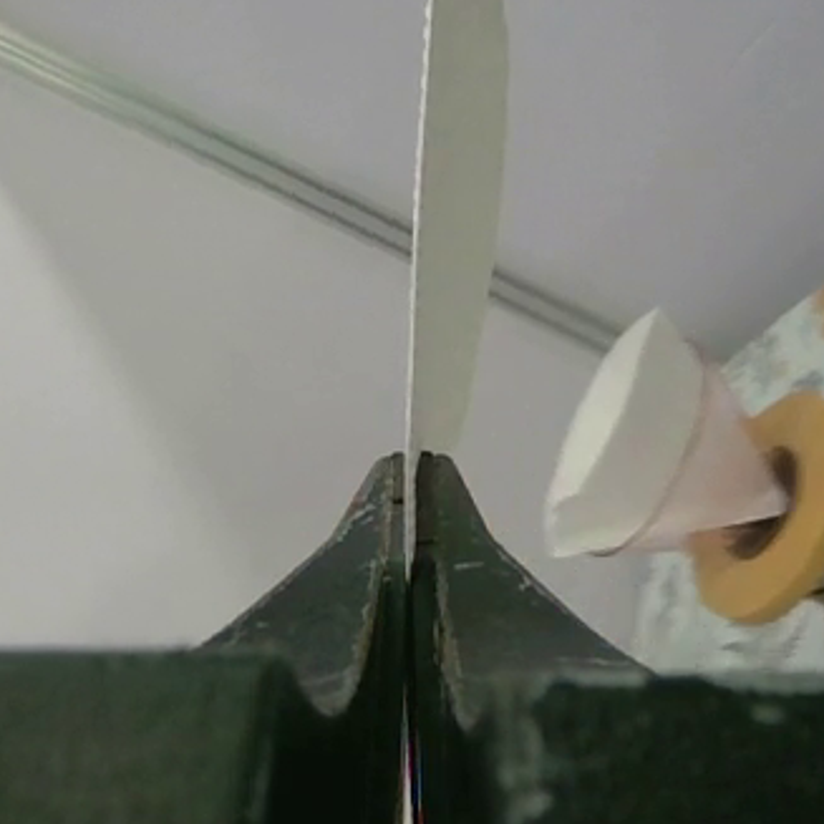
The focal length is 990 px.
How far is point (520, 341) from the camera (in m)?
1.00
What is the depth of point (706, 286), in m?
0.95
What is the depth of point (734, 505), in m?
0.46
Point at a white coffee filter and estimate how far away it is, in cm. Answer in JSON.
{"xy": [661, 464], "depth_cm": 43.5}
